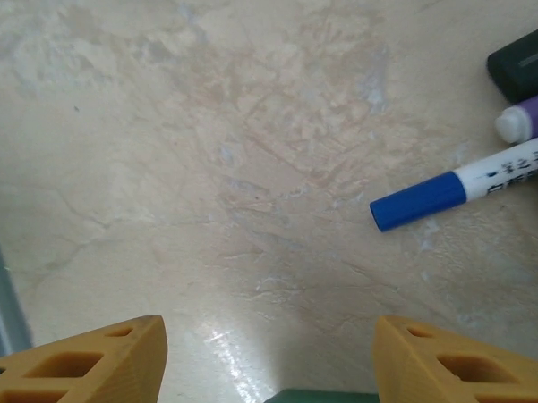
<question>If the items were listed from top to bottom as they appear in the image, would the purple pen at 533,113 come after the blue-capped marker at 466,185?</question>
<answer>no</answer>
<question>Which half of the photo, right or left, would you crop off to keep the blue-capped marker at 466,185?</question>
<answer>left</answer>
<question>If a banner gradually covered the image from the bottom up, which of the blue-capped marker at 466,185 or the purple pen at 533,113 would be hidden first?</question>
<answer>the blue-capped marker</answer>
